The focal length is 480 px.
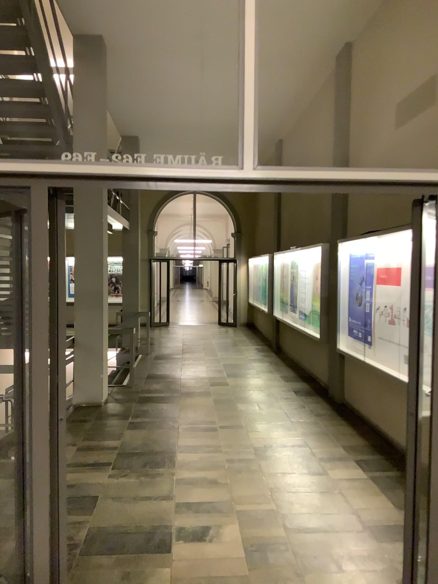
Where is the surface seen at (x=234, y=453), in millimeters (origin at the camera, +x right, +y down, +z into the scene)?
(160, 1595, 4578)

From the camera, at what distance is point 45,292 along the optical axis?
6.85 ft

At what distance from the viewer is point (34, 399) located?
200 cm

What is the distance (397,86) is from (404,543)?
13.5 ft

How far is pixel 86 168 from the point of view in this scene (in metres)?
1.94

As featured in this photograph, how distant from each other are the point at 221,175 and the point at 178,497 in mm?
2717

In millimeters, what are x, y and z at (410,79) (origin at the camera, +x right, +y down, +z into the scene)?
(1826, -1952, 4586)

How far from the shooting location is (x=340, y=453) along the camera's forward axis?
4.65 m

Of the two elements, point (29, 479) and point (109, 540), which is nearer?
point (29, 479)

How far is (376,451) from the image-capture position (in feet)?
15.5

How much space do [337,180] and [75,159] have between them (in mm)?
1096

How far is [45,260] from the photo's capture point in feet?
6.80

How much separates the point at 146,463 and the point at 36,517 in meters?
2.48

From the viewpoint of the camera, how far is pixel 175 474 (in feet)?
13.5

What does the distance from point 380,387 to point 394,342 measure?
21.6 inches

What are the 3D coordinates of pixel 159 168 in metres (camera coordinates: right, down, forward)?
(-0.24, -0.47, 1.95)

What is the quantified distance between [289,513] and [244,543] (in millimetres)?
533

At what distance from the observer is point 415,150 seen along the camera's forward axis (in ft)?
15.0

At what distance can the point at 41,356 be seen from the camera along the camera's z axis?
206 cm
